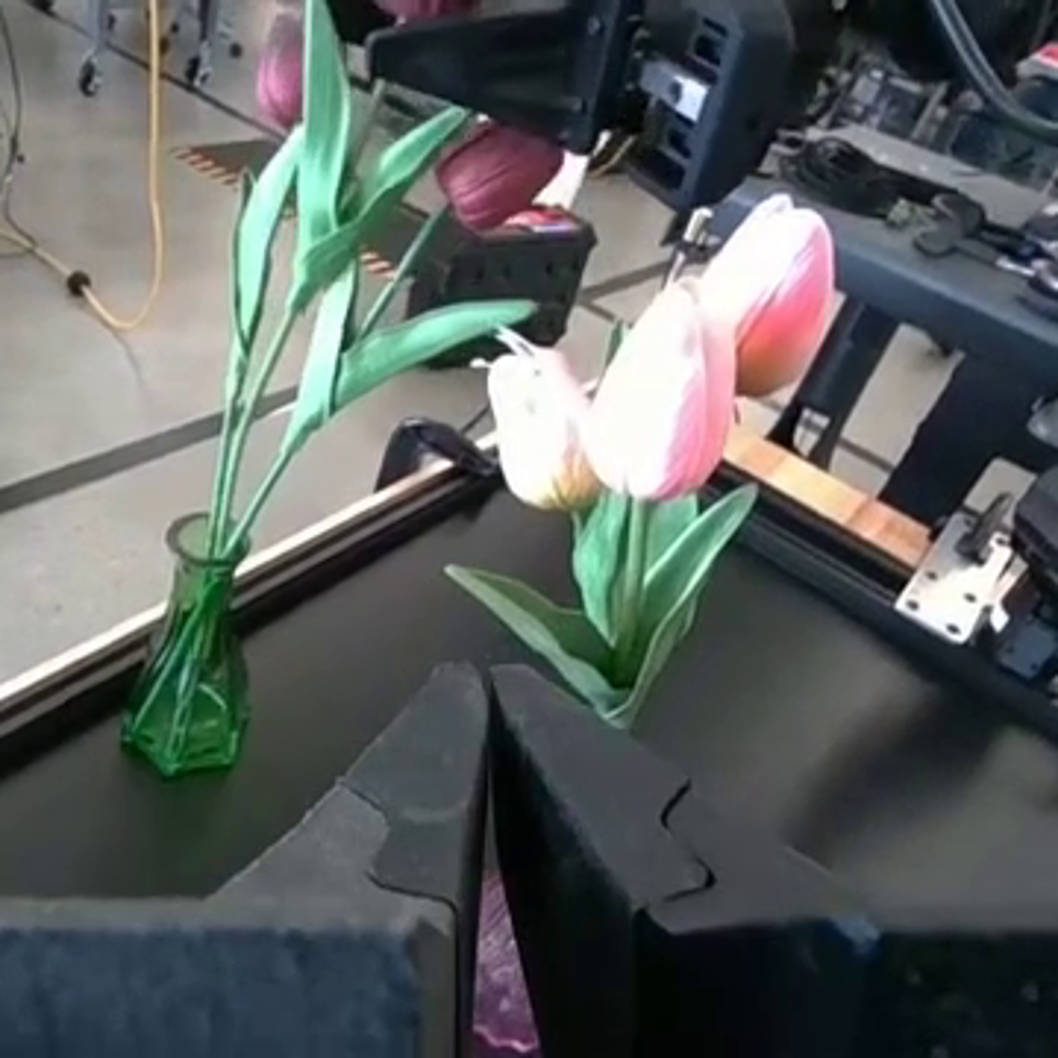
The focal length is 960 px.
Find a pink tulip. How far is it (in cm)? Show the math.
Location: (659, 424)
Endpoints: (624, 491), (712, 315)
Size in the image = √((712 - 624)² + (491 - 315)²) = 197 px
Physical size ≈ 4.0 cm
Distance = focal length · physical size / size in the image = 960 · 4.0 / 197 = 19.5 cm
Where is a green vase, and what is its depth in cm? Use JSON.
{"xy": [189, 718], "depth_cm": 46.1}
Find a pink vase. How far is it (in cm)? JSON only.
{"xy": [501, 1000], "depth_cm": 37.5}
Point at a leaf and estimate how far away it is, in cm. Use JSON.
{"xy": [548, 627], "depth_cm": 23.9}
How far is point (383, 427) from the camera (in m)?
2.33
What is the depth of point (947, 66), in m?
0.36
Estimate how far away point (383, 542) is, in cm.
64.0
